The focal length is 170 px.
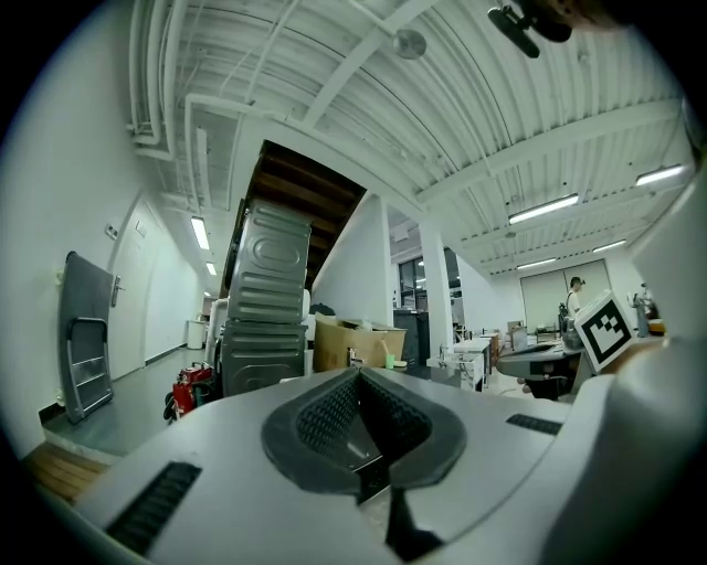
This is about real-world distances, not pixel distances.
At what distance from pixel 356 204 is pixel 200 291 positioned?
4.236m

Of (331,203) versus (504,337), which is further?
(504,337)

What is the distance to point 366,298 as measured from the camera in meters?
1.799

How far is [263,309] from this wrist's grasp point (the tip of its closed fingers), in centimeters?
101.1

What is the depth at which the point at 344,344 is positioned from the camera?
104.5cm

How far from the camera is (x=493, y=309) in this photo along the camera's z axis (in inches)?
192.13

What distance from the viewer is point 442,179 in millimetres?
1762

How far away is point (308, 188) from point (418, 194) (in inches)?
56.14

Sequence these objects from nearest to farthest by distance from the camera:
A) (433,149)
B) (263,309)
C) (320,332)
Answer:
(263,309) → (320,332) → (433,149)

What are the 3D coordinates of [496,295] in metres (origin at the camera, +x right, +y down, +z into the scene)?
(4.972, 0.372, 4.872)

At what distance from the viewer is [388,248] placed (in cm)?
175.4

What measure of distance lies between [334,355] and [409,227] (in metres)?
5.359

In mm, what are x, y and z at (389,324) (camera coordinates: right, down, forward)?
(319, 385, 1547)

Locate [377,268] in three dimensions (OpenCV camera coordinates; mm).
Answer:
(225, -169, 1738)

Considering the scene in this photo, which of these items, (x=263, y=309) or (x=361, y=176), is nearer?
(x=263, y=309)

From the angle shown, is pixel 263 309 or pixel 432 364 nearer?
pixel 263 309

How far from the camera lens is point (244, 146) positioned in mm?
1100

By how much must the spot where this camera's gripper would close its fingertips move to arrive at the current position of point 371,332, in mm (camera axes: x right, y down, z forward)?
(98, 268, 974)

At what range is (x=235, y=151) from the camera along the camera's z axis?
1132mm

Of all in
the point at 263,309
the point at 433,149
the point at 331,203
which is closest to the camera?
the point at 263,309

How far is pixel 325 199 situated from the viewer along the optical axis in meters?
1.898

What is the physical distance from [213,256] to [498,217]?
19.933 ft

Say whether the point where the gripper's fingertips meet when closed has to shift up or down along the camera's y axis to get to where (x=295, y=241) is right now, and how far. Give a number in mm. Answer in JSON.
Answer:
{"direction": "up", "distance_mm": 371}

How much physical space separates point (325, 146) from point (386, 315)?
5.434 feet

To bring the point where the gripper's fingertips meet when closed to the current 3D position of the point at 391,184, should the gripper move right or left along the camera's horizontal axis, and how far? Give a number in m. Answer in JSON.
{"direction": "right", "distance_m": 0.391}

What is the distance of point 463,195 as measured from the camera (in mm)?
1990

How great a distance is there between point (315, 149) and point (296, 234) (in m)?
0.856
